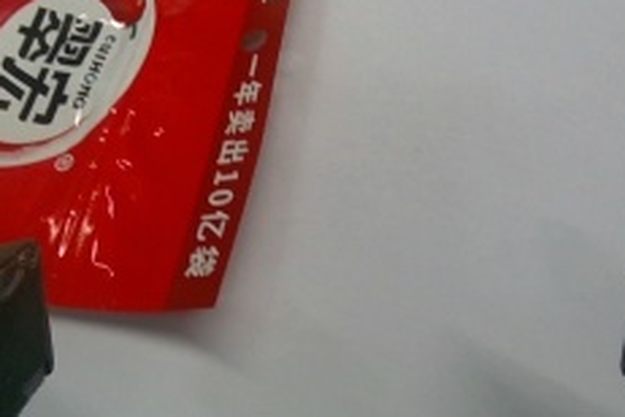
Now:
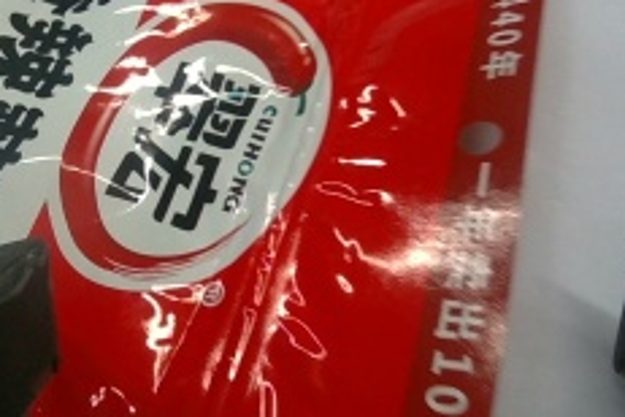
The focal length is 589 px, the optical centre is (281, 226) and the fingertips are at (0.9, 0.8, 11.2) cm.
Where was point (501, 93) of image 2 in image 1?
[269, 10]
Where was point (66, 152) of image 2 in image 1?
out of view
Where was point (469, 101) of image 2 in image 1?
[248, 17]
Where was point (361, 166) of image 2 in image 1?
[173, 69]
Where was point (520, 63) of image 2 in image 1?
out of view
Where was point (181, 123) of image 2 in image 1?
[39, 51]
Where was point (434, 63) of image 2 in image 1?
out of view
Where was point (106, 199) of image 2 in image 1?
out of view
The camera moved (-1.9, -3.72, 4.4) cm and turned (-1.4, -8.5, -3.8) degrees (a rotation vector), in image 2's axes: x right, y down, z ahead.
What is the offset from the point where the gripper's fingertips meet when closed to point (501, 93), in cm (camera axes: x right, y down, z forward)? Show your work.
In image 1: (269, 10)
Lens distortion: small
With the camera's turn undone = (269, 10) rotated by (1.4, 8.5, 3.8) degrees = (372, -6)
Shift in x = 372 − 501 = -129 px
Pixels from centre = 372 − 281 = 91 px
Depth = (focal length × move right − pixels from centre × move ahead) / shift = (589 × (-1.9) − 91 × 4.4) / (-129) = (-1119.1 − 400.4) / (-129) = -1519.5 / (-129) = 11.8 cm
Right of the camera = (x − centre x) × depth / focal length = (501 − 281) × 11.8 / 589 = 4.4 cm
Down from the camera = (y − centre y) × depth / focal length = (93 − 226) × 11.8 / 589 = -2.7 cm
From the fingertips = (right, down, depth) − fingertips = (4.4, -2.7, 11.8) − (0.9, 0.8, 11.2) = (3.5, -3.5, 0.6) cm
Between the fingers? no
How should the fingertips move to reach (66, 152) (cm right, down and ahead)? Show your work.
In image 1: out of view, so can't triangulate
Depth ≈ 14.0 cm
Right of the camera = (x − centre x) × depth / focal length = (66 − 281) × 14.0 / 589 = -5.1 cm
Down from the camera = (y − centre y) × depth / focal length = (152 − 226) × 14.0 / 589 = -1.8 cm
From the fingertips = (right, down, depth) − fingertips = (-5.1, -1.8, 14.0) − (0.9, 0.8, 11.2) = (-6.0, -2.6, 2.8) cm
Between the fingers? no
